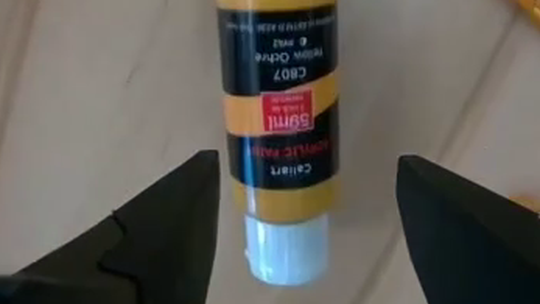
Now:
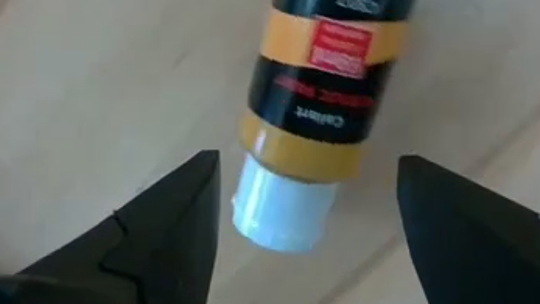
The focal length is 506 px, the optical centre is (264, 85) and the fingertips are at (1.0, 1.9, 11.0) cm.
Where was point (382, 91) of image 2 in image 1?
[335, 128]
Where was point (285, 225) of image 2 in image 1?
[294, 263]
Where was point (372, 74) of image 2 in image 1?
[322, 121]
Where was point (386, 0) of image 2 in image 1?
[311, 62]
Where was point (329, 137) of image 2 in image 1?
[303, 183]
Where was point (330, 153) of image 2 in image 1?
[309, 194]
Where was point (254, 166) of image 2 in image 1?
[253, 221]
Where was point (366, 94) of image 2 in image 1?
[321, 139]
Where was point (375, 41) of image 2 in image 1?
[315, 96]
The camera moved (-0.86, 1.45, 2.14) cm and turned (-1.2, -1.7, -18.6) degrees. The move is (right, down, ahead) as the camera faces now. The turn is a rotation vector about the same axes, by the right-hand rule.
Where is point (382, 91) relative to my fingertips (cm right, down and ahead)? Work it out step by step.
Match in image 1: (335, 128)
Lens distortion: small
Without the rotation = (335, 128) rotated by (1.2, 1.7, 18.6) degrees = (334, 141)
Disparity in y = 141 - 91 = 50 px
Pixels from centre = 141 - 85 = 56 px
Depth = (focal length * move down - pixels from centre * move ahead) / disparity = (506 * 1.45 - 56 * 2.14) / 50 = (733.7 - 119.84) / 50 = 613.86 / 50 = 12.3 cm
Right of the camera = (x - centre x) * depth / focal length = (382 - 264) * 12.3 / 506 = 2.9 cm
Down from the camera = (y - centre y) * depth / focal length = (91 - 85) * 12.3 / 506 = 0.1 cm
Offset = (right, down, depth) - fingertips = (2.9, 0.1, 12.3) - (1.0, 1.9, 11.0) = (1.9, -1.8, 1.3) cm
Would closing now pinch that exact spot? no
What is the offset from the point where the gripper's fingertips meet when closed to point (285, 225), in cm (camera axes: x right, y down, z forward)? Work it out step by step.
Match in image 1: (294, 263)
Lens distortion: small
Without the rotation = (294, 263) rotated by (1.2, 1.7, 18.6) degrees = (252, 254)
Disparity in x = 252 - 285 = -33 px
Pixels from centre = 252 - 264 = -12 px
Depth = (focal length * move right - pixels from centre * move ahead) / disparity = (506 * (-0.86) - (-12) * 2.14) / (-33) = (-435.16 - (-25.68)) / (-33) = -409.48 / (-33) = 12.4 cm
Right of the camera = (x - centre x) * depth / focal length = (285 - 264) * 12.4 / 506 = 0.5 cm
Down from the camera = (y - centre y) * depth / focal length = (225 - 85) * 12.4 / 506 = 3.4 cm
Offset = (right, down, depth) - fingertips = (0.5, 3.4, 12.4) - (1.0, 1.9, 11.0) = (-0.5, 1.5, 1.4) cm
Would closing now pinch that exact spot? no
